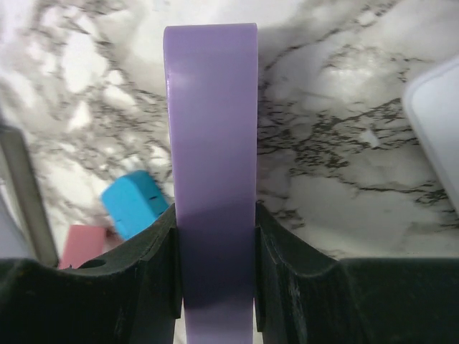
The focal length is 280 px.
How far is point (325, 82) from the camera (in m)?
0.12
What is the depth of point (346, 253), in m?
0.14
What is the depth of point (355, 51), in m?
0.11
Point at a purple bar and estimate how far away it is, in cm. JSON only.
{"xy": [211, 60], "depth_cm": 8.9}
